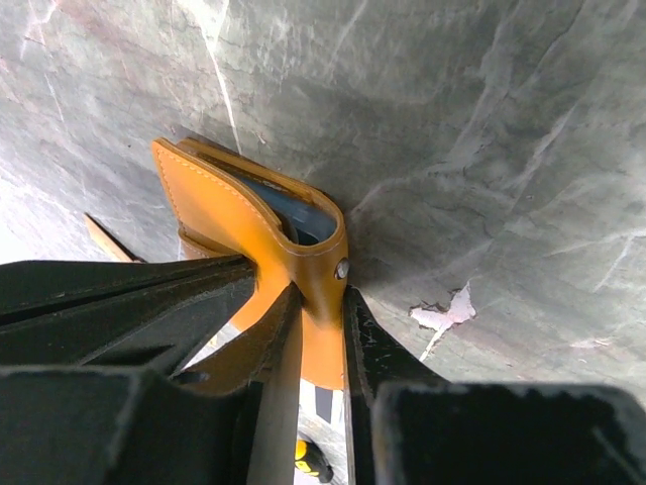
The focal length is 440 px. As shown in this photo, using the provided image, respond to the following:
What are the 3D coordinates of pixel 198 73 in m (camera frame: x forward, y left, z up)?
(0.124, 0.035, 0.048)

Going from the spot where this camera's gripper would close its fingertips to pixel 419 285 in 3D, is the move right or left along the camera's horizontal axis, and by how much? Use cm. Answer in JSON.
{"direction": "right", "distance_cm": 2.8}

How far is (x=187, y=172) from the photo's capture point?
0.451ft

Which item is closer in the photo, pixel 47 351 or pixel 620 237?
pixel 620 237

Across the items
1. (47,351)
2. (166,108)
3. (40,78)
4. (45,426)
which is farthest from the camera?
(40,78)

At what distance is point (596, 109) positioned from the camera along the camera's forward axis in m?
0.067

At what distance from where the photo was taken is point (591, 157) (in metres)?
0.073

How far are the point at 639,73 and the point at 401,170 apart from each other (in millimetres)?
51

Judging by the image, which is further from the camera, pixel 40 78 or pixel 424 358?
pixel 40 78

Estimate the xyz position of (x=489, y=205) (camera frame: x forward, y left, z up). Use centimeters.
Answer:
(9.4, -3.7, 0.8)

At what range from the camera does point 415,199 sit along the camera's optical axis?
107mm

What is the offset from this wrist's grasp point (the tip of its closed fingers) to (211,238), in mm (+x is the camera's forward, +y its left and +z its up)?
(12, 42, 20)

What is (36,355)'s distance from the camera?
0.119 metres

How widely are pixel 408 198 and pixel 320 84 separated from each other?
3.4 centimetres

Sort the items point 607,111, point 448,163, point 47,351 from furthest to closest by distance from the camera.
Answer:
point 47,351
point 448,163
point 607,111

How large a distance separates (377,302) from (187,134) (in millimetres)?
88

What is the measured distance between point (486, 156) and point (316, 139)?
0.045 meters

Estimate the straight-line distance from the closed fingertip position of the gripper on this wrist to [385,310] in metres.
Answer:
0.022

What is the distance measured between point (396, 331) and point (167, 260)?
0.171m

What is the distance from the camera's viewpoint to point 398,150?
9.9cm

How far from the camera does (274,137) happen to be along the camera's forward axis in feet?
0.405

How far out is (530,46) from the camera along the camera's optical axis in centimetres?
6.7

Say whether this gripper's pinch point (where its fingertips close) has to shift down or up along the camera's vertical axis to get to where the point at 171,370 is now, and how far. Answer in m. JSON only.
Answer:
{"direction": "down", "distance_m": 0.027}

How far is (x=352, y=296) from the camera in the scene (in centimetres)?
12.7

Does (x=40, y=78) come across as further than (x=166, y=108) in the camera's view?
Yes

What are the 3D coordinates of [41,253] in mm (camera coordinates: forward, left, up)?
(641, 402, -15)

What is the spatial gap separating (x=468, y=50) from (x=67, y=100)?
18.4 centimetres
